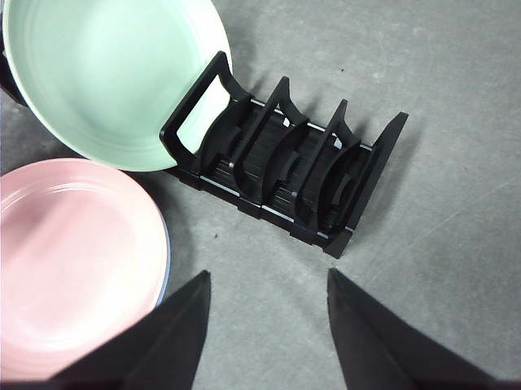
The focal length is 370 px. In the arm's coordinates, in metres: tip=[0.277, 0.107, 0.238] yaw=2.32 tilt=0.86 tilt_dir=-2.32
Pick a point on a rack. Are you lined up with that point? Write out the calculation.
Rack: pixel (285, 171)
Spot straight below the gripper: (286, 346)
Offset right in the image ≈ 0.003 m
Offset up in the image ≈ 0.157 m
Image right, in the arm's axes = (cos(yaw), sin(yaw)) = (cos(2.32), sin(2.32)) = (-0.681, 0.732)
Image up, in the arm's axes = (-sin(yaw), cos(yaw)) = (-0.732, -0.681)
Move = offset right × image right + offset up × image up = 0.003 × (-0.681, 0.732) + 0.157 × (-0.732, -0.681) = (-0.117, -0.105) m
Goal = tip + move = (0.277, 0.107) + (-0.117, -0.105) = (0.160, 0.002) m
Length of the move = √((-0.117)² + (-0.105)²) = 0.157 m
Lined up (within 0.02 m)? 0.157 ≥ 0.02, so no
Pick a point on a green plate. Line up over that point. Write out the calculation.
Green plate: pixel (106, 73)
Spot straight below the gripper: (286, 346)
Offset right in the image ≈ -0.154 m
Offset up in the image ≈ 0.217 m
Image right, in the arm's axes = (cos(yaw), sin(yaw)) = (cos(2.32), sin(2.32)) = (-0.681, 0.732)
Image up, in the arm's axes = (-sin(yaw), cos(yaw)) = (-0.732, -0.681)
Move = offset right × image right + offset up × image up = -0.154 × (-0.681, 0.732) + 0.217 × (-0.732, -0.681) = (-0.054, -0.261) m
Goal = tip + move = (0.277, 0.107) + (-0.054, -0.261) = (0.223, -0.154) m
Length of the move = √((-0.054)² + (-0.261)²) = 0.267 m
Lined up to begin with (within 0.02 m)? 0.267 ≥ 0.02, so no
